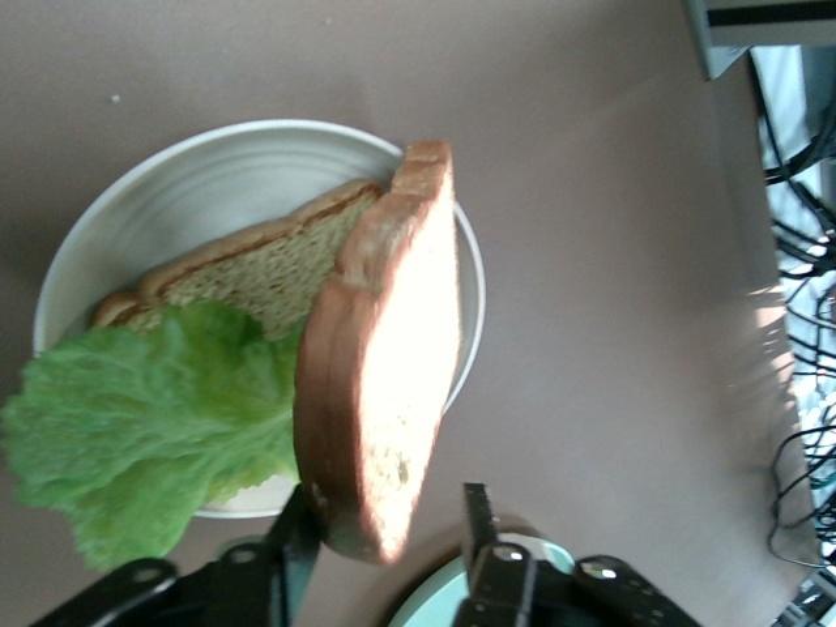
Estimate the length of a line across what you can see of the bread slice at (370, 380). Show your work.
Actual span ≈ 14.0 cm
Edges: (325, 541), (439, 143)
Apparent span = √((439 - 325)² + (541 - 143)²) = 414 px
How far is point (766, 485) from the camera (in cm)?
72.5
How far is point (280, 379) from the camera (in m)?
0.22
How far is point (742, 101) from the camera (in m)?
0.36
